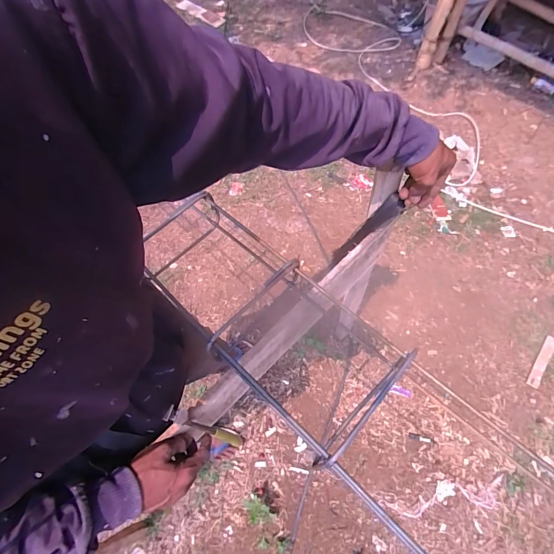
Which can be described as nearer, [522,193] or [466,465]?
[466,465]

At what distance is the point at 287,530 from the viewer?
1.103m

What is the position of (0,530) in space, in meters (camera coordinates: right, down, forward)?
(-0.280, 0.256, 0.353)

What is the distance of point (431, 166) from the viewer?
48.5cm

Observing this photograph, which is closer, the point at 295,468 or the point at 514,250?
the point at 295,468

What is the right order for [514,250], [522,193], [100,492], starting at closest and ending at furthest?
[100,492] → [514,250] → [522,193]

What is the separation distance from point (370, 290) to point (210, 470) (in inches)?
37.78

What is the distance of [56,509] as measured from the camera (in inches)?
14.94

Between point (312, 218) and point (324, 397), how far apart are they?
2.808 ft

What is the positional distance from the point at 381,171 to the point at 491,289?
51.53 inches

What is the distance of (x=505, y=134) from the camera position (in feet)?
6.848

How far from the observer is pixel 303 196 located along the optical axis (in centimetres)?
181.4

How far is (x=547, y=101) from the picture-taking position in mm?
2192

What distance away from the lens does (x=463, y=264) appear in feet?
5.358

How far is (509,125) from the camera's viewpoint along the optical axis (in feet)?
6.972

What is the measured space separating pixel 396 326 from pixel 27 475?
137.3cm

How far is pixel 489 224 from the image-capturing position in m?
1.755

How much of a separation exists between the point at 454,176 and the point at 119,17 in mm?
1976

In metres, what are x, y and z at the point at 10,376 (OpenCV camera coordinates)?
(-0.176, 0.066, 0.229)

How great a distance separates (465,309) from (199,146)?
1.488m

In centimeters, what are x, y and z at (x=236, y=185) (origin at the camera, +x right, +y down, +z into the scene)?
(-21.6, -48.8, 186.6)

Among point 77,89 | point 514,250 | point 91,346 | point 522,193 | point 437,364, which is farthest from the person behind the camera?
point 522,193

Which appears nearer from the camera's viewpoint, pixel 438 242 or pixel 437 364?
pixel 437 364
